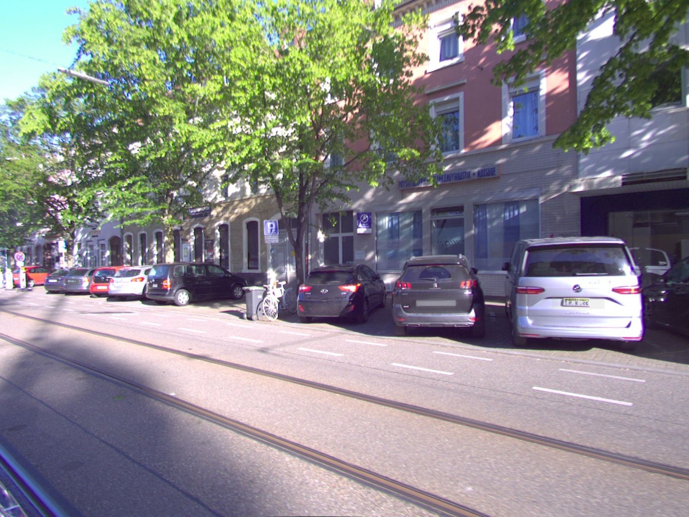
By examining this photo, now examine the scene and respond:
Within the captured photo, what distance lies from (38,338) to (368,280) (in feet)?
25.0

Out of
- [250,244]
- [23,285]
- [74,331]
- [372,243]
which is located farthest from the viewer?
[23,285]

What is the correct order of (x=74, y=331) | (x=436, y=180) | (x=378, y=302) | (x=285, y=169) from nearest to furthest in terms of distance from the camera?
(x=74, y=331), (x=285, y=169), (x=378, y=302), (x=436, y=180)

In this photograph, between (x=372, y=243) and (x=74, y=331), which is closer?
(x=74, y=331)

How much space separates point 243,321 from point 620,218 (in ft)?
40.3

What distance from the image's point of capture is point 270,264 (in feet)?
69.4

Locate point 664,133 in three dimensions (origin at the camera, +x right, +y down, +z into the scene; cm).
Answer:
(833, -318, 1179)

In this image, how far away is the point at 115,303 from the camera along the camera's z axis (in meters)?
17.9

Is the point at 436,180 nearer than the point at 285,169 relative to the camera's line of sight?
No

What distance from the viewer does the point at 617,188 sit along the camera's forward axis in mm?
12175

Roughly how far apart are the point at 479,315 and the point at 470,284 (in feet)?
1.94

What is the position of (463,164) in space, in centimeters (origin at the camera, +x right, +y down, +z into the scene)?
(408, -315, 1509)

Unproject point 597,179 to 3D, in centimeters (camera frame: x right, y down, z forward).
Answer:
(638, -196, 1134)

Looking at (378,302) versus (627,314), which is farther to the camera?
(378,302)

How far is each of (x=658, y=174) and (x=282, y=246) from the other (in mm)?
14627

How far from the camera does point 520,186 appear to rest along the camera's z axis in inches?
550

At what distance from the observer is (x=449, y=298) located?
8315 mm

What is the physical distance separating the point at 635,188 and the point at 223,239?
18.7 m

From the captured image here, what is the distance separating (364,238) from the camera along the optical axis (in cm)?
1762

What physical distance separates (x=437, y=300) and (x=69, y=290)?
20438 millimetres

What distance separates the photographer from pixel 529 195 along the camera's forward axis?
13866 millimetres

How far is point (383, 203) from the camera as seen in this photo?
671 inches

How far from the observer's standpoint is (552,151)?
13451mm
